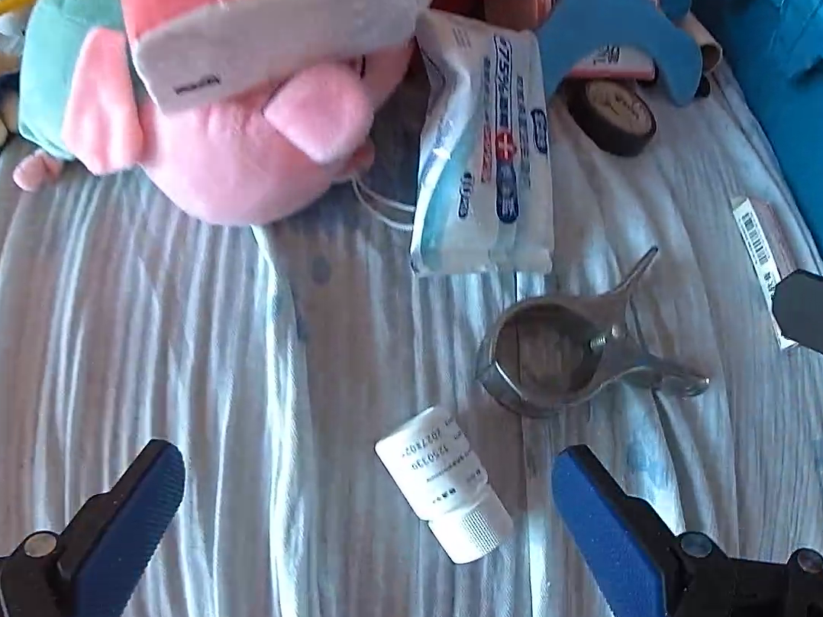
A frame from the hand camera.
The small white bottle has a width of 0.026 meters.
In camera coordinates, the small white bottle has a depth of 0.135 meters.
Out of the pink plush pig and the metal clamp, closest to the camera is the pink plush pig.
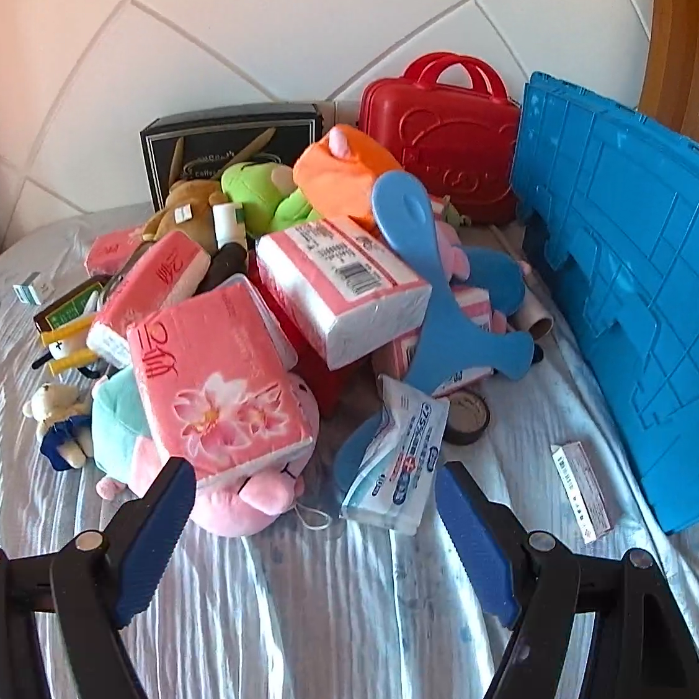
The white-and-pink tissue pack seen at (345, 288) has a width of 0.090 meters.
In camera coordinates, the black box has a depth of 0.496 meters.
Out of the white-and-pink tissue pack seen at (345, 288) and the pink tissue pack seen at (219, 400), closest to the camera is the pink tissue pack.
